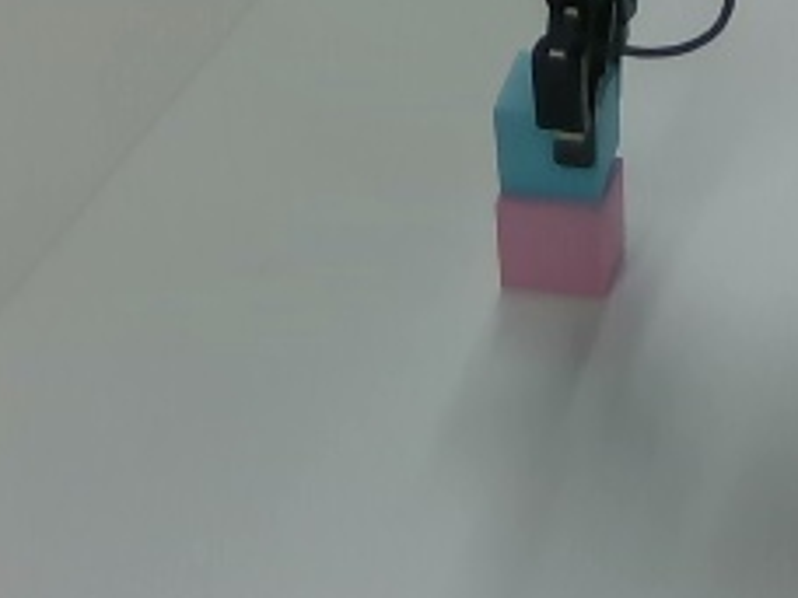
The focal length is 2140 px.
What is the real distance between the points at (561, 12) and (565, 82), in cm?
3.7
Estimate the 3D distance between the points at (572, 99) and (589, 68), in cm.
3.2
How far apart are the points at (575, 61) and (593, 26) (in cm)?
3.1
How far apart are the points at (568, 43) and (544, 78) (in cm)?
2.3
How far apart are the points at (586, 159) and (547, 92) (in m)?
0.074
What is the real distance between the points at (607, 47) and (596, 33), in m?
0.011
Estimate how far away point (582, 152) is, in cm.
118.8
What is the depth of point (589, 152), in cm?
119.4
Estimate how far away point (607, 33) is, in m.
1.147
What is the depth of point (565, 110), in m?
1.154
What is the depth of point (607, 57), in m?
1.153
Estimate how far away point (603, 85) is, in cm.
124.0
